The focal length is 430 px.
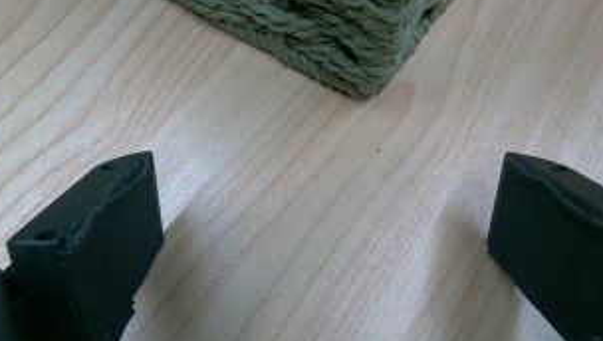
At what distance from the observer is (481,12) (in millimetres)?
136

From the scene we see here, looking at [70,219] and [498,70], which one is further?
[498,70]

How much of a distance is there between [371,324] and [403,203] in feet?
0.10

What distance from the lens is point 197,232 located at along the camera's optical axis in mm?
102

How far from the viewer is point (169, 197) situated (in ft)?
0.35

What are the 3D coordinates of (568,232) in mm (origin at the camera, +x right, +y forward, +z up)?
(45, 73, -11)

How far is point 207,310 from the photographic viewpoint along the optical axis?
93mm

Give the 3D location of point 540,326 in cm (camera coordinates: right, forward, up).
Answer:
(5.3, 9.3, -3.4)

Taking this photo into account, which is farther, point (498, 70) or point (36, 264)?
point (498, 70)

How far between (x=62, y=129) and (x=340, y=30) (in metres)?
0.08

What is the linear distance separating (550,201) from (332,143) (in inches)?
2.10

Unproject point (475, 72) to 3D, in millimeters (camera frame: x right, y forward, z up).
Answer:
(50, 125, 28)

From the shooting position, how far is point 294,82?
122mm

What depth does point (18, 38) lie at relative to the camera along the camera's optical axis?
128 millimetres

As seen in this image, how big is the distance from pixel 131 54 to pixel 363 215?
0.267 feet

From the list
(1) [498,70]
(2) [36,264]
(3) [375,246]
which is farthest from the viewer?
(1) [498,70]

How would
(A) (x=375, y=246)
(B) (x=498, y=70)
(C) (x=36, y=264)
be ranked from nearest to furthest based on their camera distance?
(C) (x=36, y=264)
(A) (x=375, y=246)
(B) (x=498, y=70)

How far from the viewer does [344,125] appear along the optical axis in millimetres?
116

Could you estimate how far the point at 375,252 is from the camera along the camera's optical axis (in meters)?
0.10

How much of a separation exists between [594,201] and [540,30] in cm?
8.2

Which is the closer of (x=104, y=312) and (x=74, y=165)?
(x=104, y=312)

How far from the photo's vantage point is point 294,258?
99 millimetres

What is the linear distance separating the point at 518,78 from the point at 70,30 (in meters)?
0.13
